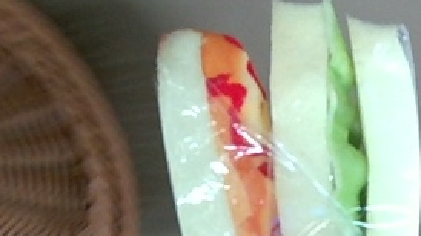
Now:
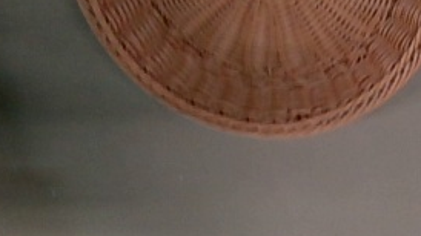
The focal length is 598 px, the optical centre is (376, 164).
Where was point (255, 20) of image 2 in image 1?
out of view
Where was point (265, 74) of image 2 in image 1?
out of view
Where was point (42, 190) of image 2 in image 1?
out of view
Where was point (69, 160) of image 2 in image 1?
out of view
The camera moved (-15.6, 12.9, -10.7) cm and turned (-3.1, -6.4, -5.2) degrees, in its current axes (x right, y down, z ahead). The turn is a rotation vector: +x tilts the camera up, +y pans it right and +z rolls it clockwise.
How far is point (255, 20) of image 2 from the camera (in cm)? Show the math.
Same point in image 1: out of view, so can't triangulate
Estimated depth ≈ 50.9 cm
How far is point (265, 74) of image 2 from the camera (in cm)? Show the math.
Same point in image 1: out of view, so can't triangulate
Estimated depth ≈ 52.8 cm
